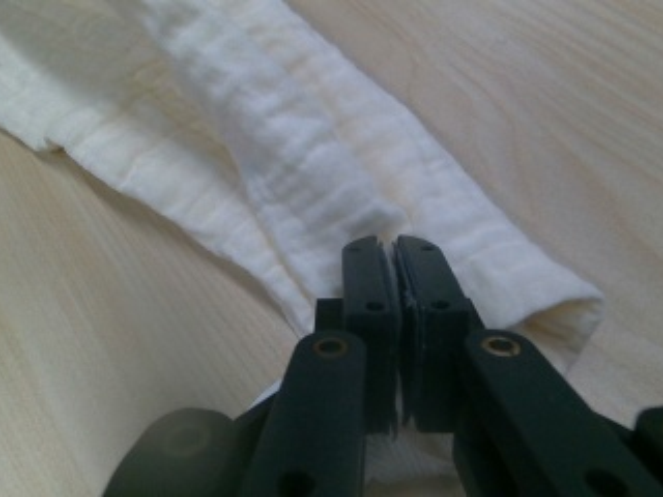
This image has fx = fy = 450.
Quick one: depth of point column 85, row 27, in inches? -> It's about 7.2 in away.
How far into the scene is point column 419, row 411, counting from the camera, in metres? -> 0.077 m.
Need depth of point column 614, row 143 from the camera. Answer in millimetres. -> The depth is 124 mm.
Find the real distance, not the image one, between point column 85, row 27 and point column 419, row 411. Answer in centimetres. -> Straight line: 19.3 cm.
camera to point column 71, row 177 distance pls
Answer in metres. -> Roughly 0.150 m from the viewpoint.
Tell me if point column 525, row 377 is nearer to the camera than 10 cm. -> yes
